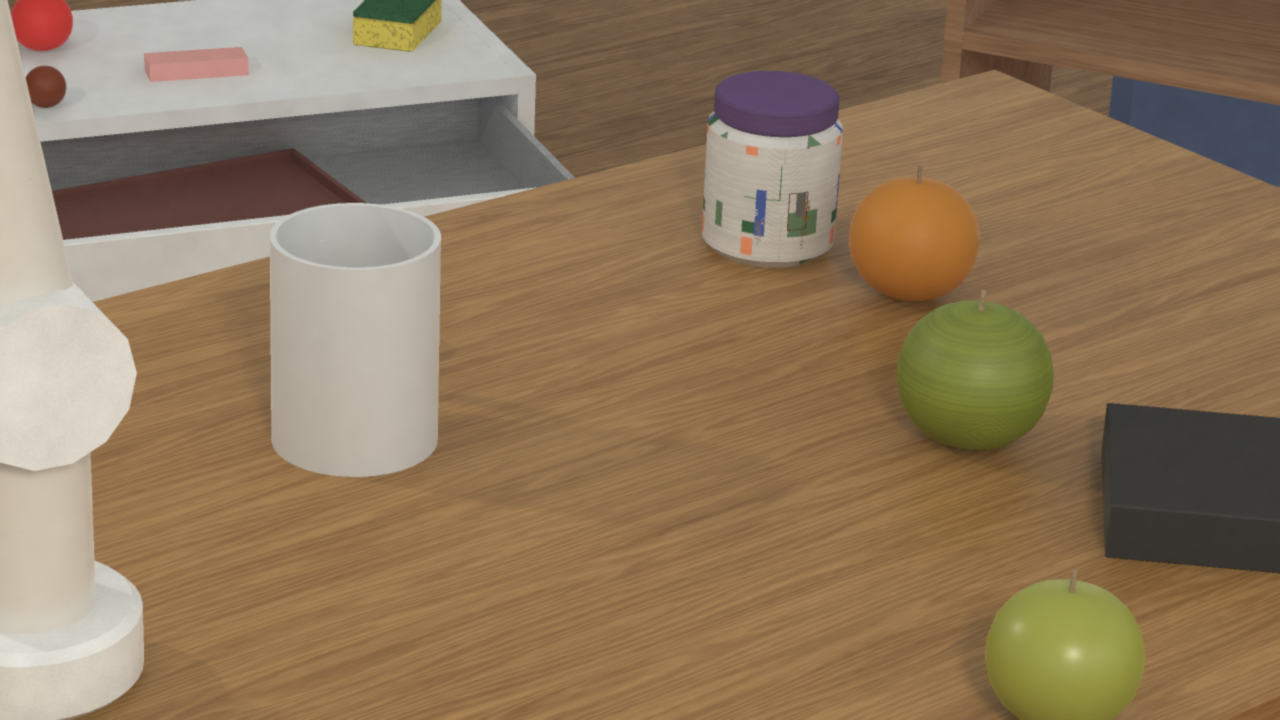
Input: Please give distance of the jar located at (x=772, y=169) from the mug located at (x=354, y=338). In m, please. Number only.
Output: 0.3
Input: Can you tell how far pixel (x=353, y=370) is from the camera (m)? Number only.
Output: 1.5
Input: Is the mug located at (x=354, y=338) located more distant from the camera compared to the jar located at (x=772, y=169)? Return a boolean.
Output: false
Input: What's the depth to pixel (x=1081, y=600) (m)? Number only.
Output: 1.3
